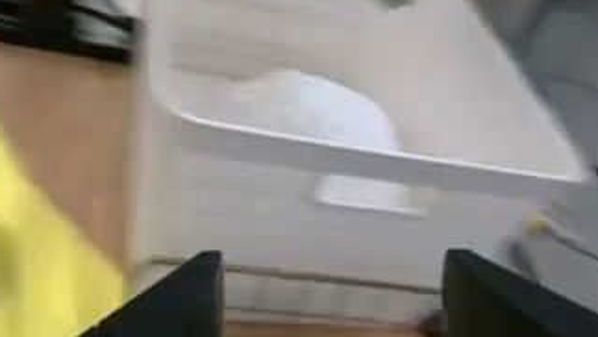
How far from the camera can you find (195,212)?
367 millimetres

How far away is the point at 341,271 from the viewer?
436mm

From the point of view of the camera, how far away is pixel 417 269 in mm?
448

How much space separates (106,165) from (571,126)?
9.227 ft

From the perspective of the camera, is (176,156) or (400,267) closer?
(176,156)

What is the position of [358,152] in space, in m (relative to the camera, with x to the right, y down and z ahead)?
(0.034, -0.009, 0.347)

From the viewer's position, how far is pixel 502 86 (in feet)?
1.651

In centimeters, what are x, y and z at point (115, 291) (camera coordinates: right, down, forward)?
(-13.7, 9.2, 43.9)

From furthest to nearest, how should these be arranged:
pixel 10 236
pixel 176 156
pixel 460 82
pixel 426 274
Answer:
pixel 460 82 → pixel 426 274 → pixel 10 236 → pixel 176 156

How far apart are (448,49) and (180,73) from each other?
29.9cm

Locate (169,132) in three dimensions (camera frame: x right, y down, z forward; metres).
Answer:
(-0.070, -0.019, 0.321)

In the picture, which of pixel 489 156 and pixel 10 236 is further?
pixel 489 156

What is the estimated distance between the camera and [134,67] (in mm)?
690

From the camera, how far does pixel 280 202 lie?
37.0 cm

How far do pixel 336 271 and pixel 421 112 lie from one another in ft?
0.770

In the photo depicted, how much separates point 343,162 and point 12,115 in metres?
0.380

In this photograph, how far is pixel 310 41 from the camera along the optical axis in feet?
2.331

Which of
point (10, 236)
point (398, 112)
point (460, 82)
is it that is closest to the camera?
point (10, 236)

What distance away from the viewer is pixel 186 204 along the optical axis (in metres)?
0.360

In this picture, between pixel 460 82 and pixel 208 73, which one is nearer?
pixel 460 82

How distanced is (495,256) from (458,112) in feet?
0.501

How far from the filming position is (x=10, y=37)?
0.639m

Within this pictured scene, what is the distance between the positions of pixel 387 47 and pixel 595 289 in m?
1.761
